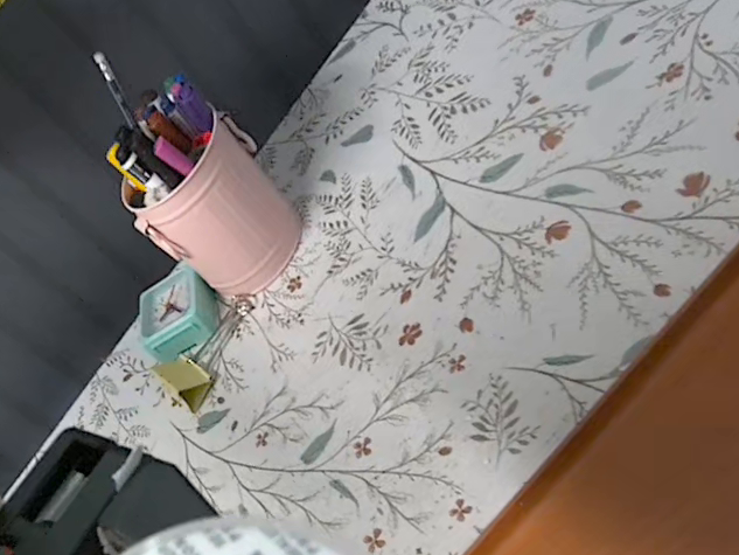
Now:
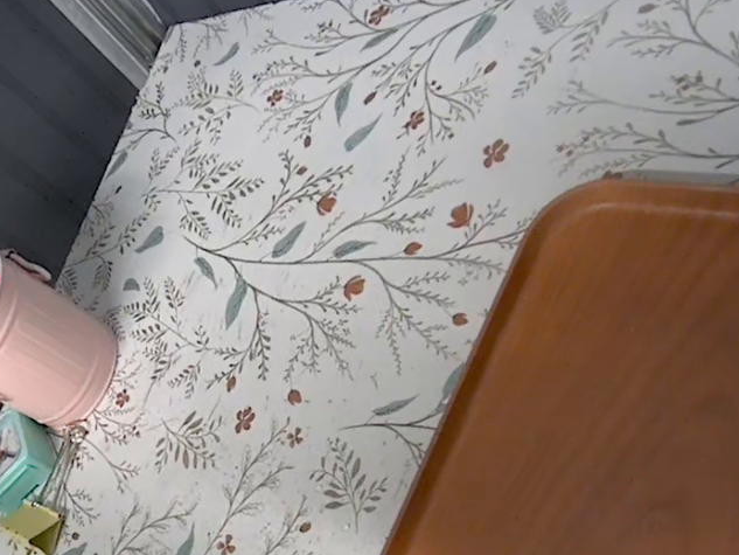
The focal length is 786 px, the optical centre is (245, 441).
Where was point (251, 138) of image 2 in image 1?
[488, 54]
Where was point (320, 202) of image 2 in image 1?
[544, 137]
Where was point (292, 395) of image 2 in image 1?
[464, 323]
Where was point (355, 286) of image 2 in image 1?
[559, 231]
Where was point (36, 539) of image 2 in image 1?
[185, 393]
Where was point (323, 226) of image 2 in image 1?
[542, 162]
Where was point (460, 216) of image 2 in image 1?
[693, 185]
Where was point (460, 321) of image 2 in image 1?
[662, 292]
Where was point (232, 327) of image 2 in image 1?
[421, 242]
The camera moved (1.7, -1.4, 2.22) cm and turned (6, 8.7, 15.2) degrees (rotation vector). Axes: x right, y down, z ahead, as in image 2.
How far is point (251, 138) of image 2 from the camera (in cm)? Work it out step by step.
Match in image 1: (488, 54)
Lens distortion: small, but non-square pixels can throw off triangulation
Depth ~ 60.9 cm
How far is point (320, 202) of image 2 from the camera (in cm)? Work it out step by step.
Match in image 1: (544, 137)
Lens distortion: small, but non-square pixels can throw off triangulation
Depth ~ 53.5 cm
